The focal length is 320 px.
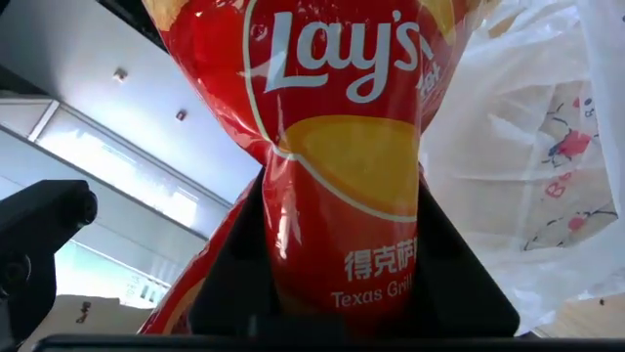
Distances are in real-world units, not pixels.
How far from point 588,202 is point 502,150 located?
0.400ft

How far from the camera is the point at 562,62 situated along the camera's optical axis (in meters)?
0.335

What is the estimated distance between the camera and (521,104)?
1.301 feet

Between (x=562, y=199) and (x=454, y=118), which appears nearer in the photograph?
(x=562, y=199)

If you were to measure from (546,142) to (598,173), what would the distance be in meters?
0.069

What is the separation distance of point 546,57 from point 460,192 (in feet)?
0.570

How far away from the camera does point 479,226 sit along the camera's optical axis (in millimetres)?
355

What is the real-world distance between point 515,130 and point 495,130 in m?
0.026

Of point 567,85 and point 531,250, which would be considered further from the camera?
point 567,85

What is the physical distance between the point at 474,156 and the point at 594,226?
0.167 meters

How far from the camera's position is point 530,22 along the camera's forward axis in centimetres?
31.5

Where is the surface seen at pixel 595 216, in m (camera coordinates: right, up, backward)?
(0.241, -0.035, -0.270)

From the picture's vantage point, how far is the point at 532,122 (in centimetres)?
37.4

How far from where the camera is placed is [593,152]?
0.302 m

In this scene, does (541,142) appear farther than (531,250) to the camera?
Yes

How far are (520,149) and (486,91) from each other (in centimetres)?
8.8

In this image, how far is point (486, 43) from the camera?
348 mm

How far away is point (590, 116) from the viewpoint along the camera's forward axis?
322 millimetres

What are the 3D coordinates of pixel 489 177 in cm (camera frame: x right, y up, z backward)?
(21.5, -0.2, -38.5)

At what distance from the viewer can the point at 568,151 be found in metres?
0.323

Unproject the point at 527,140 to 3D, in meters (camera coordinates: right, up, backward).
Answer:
(0.250, 0.041, -0.367)
